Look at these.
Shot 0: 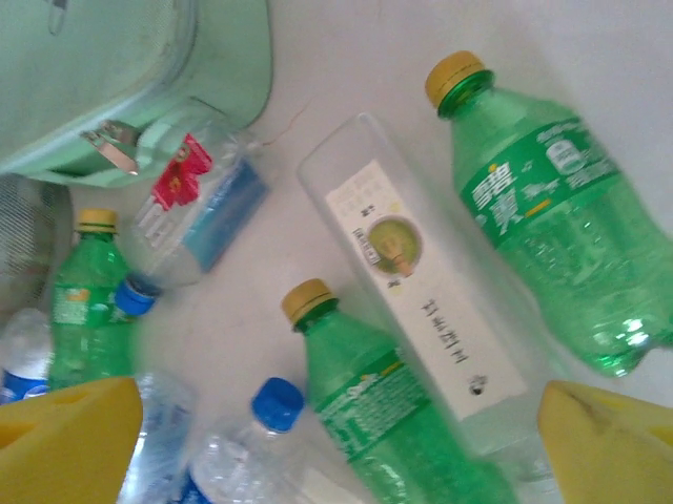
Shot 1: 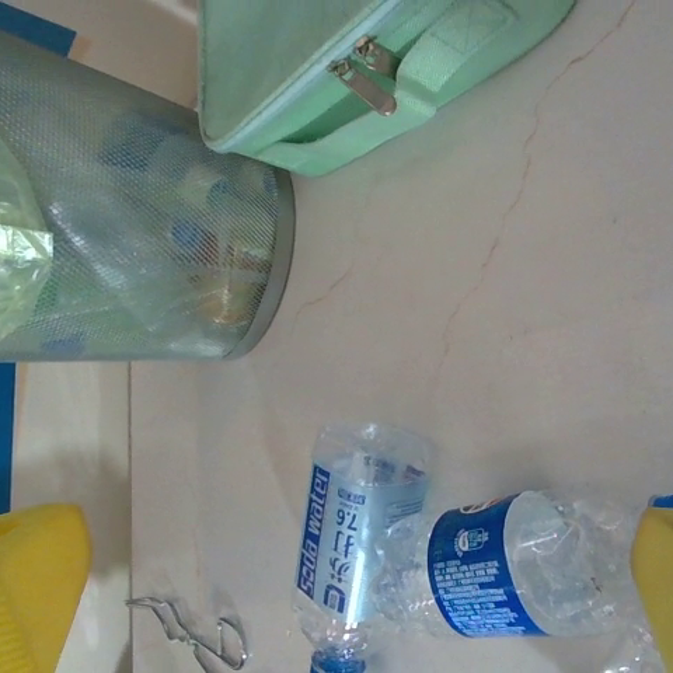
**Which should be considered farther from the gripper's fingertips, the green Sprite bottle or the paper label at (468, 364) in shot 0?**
the green Sprite bottle

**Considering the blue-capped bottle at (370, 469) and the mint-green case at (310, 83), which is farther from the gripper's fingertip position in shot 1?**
the mint-green case

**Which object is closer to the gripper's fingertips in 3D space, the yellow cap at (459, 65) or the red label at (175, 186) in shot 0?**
the yellow cap

